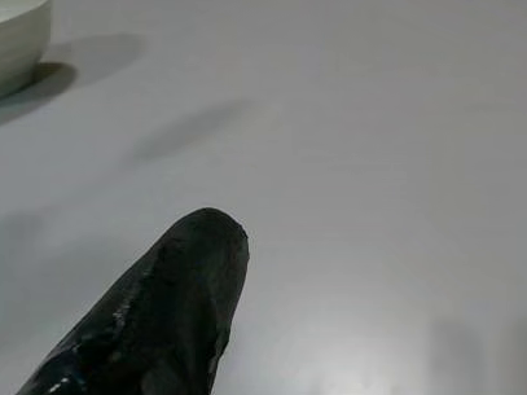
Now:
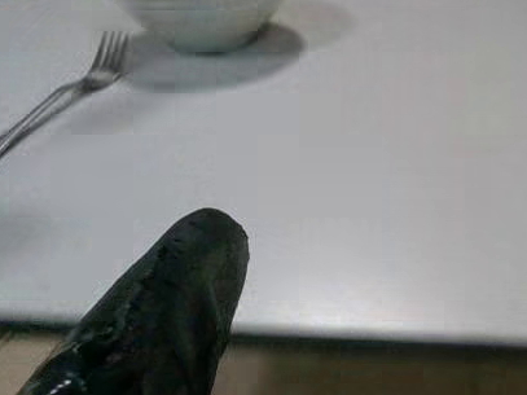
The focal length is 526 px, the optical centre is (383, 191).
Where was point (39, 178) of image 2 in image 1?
out of view
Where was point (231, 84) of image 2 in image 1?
out of view
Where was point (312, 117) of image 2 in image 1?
[6, 157]
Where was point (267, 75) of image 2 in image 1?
[6, 118]
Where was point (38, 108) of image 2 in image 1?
out of view
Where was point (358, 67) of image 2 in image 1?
[96, 100]
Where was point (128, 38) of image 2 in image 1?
out of view
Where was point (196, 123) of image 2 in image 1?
out of view
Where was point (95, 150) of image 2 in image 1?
out of view
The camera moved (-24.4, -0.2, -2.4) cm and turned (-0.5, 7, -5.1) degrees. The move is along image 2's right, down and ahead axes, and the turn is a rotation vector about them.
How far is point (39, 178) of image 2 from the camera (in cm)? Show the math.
Same point in image 1: out of view, so can't triangulate
Depth by eye ≈ 28.5 cm
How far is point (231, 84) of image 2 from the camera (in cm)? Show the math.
Same point in image 1: out of view, so can't triangulate
Depth by eye ≈ 37.4 cm
